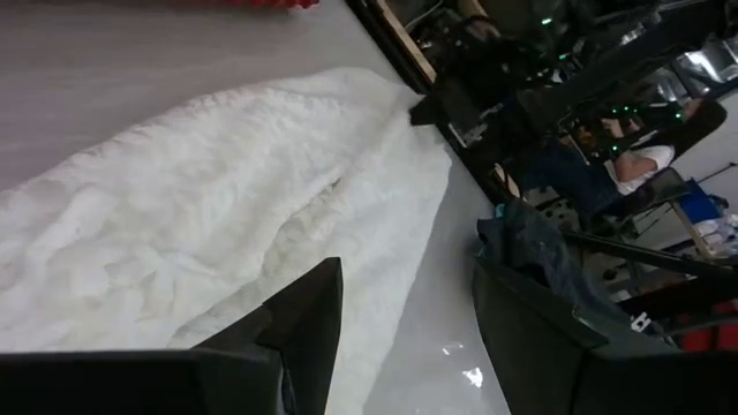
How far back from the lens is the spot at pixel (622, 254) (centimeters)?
approx. 61.8 centimeters
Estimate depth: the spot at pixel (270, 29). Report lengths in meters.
approx. 0.434 meters
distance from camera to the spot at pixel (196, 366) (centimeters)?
approx. 3.5 centimeters
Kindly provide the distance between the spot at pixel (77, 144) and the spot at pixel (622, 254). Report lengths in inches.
approx. 28.5 inches
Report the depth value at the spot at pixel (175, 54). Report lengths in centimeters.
approx. 31.9 centimeters
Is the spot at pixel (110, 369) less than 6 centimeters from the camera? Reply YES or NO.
YES
